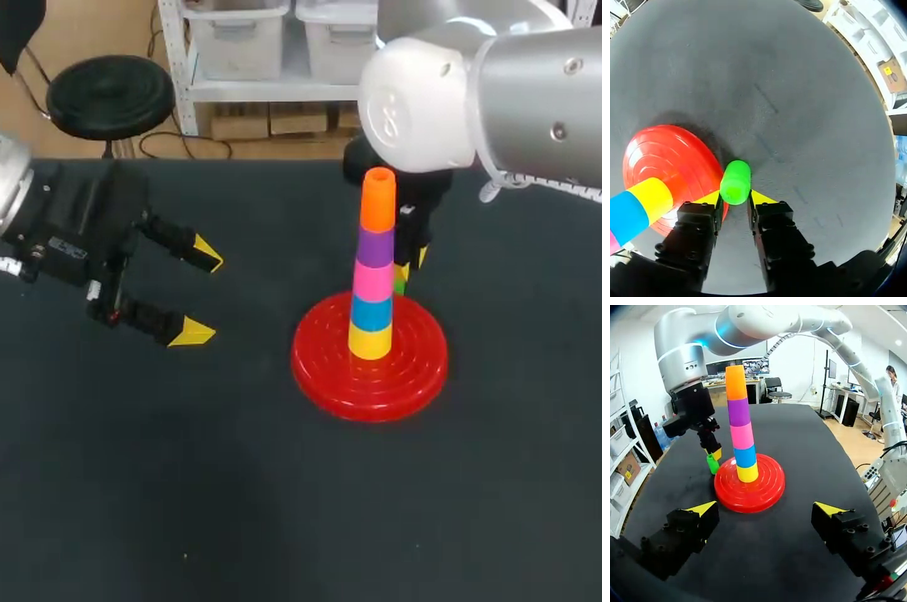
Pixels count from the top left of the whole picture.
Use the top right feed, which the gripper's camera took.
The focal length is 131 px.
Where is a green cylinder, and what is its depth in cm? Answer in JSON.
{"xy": [735, 182], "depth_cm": 8.7}
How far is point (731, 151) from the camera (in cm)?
14.0
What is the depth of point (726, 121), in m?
0.138
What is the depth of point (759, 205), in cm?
8.3
